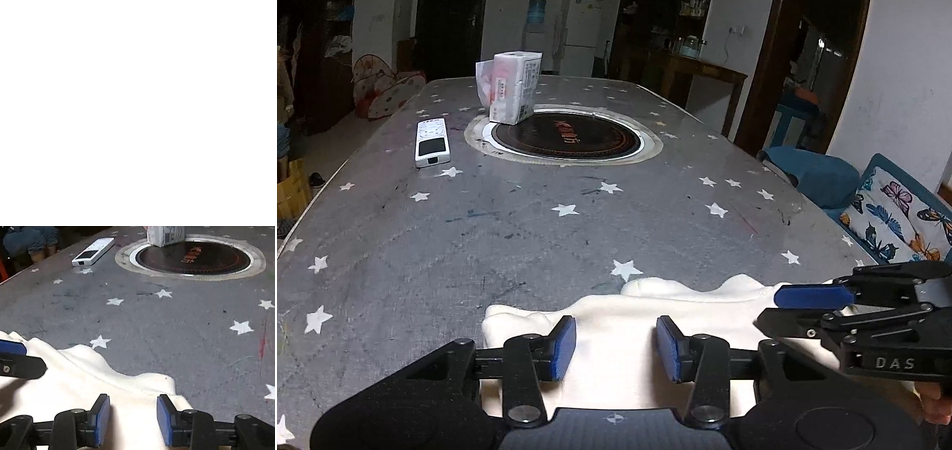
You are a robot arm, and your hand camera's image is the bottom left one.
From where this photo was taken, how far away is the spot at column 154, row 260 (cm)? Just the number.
46.3
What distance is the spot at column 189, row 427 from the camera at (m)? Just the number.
0.094
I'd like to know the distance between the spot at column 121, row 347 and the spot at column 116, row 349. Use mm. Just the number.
6
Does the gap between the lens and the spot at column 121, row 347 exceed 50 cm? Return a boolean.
false
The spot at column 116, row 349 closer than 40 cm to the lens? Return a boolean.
true
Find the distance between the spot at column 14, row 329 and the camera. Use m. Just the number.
0.297
